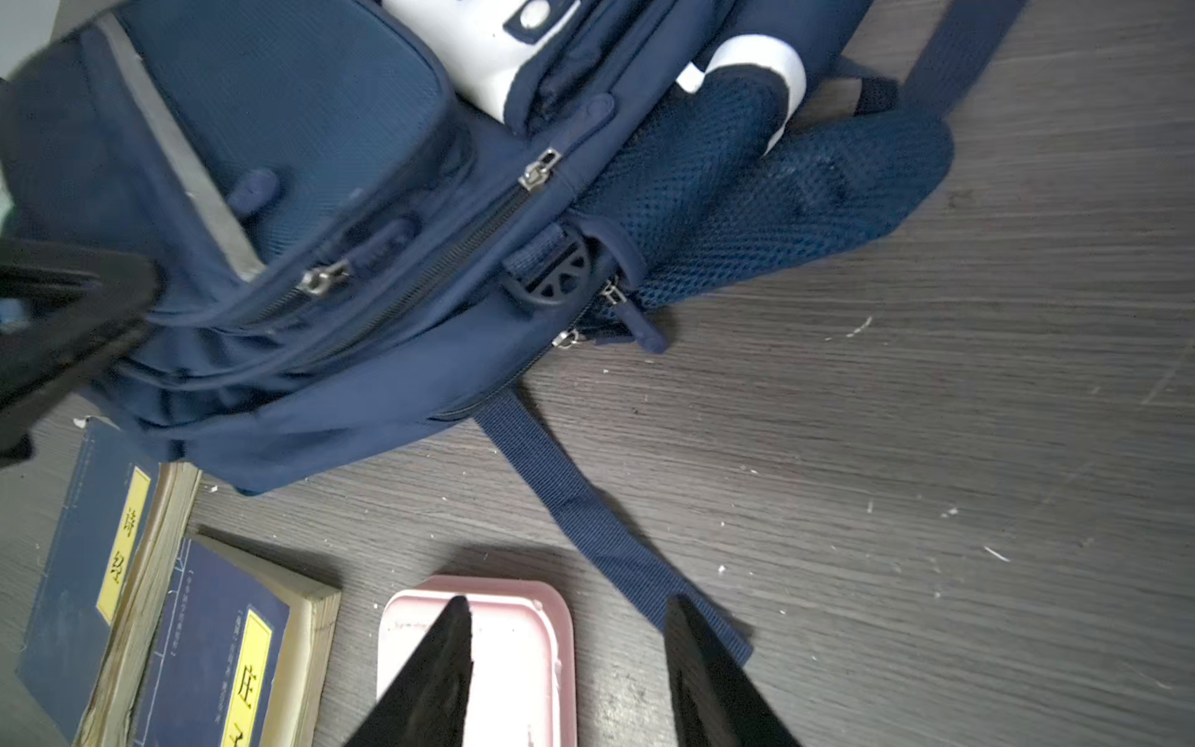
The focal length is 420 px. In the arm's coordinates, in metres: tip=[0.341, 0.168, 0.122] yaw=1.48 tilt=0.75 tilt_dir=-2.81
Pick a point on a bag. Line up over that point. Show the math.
Bag: pixel (383, 239)
Where the gripper would land: (651, 541)
Gap right in the picture ≈ -0.080 m
Gap up in the picture ≈ 0.109 m
Picture right, in the arm's axes = (cos(yaw), sin(yaw)) = (cos(1.48), sin(1.48)) = (0.091, 0.996)
Picture up, in the arm's axes = (-sin(yaw), cos(yaw)) = (-0.996, 0.091)
Move = gap right × picture right + gap up × picture up = -0.080 × (0.091, 0.996) + 0.109 × (-0.996, 0.091) = (-0.116, -0.070) m
Target = tip + move = (0.341, 0.168) + (-0.116, -0.070) = (0.225, 0.098) m
Length of the move = √((-0.116)² + (-0.070)²) = 0.135 m
Already lined up (within 0.02 m)? 0.135 ≥ 0.02, so no
